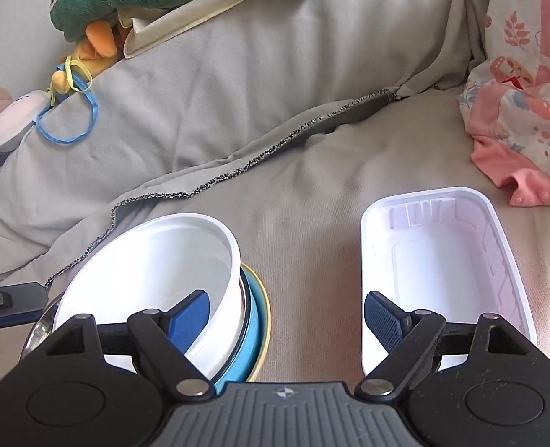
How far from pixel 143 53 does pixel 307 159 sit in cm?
35.8

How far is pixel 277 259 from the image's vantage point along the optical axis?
0.321 metres

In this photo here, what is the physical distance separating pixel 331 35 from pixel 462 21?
26.2cm

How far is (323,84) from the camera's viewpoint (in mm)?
512

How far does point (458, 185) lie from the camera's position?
293mm

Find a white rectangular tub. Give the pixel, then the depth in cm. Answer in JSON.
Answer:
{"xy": [444, 257], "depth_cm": 24.2}

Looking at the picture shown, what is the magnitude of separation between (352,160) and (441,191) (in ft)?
0.546

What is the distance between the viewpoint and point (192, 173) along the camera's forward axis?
0.543m

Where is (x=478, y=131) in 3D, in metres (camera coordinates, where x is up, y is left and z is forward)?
(0.115, -0.254, 0.319)

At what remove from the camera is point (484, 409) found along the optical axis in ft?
0.136

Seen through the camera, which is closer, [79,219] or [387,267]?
[387,267]

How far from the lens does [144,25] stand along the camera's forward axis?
1.393ft

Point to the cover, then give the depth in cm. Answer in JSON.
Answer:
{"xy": [239, 170], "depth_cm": 49.2}

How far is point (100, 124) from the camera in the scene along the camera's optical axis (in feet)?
1.700

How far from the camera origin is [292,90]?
0.520 metres

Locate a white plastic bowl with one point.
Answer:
(147, 257)

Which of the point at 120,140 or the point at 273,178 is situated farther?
the point at 120,140

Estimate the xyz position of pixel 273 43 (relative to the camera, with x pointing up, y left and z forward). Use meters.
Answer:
(0.308, 0.005, 0.473)

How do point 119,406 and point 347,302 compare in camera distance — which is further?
point 347,302

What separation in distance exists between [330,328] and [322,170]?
22.0cm

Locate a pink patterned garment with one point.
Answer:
[540,64]
